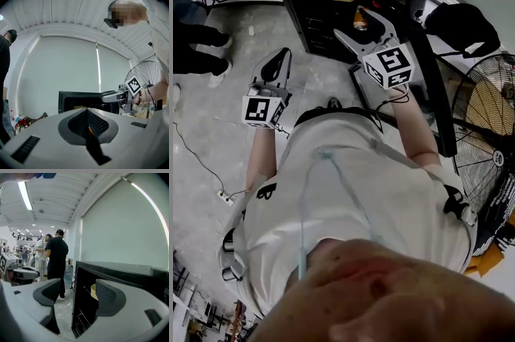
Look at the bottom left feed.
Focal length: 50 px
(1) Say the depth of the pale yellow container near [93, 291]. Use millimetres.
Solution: 218
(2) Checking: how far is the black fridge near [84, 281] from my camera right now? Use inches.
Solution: 12.7
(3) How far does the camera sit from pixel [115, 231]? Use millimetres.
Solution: 648
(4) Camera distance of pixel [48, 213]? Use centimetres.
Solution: 137.7
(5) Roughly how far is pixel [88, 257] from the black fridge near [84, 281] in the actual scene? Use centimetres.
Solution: 90.7
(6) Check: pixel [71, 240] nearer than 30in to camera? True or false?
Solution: false
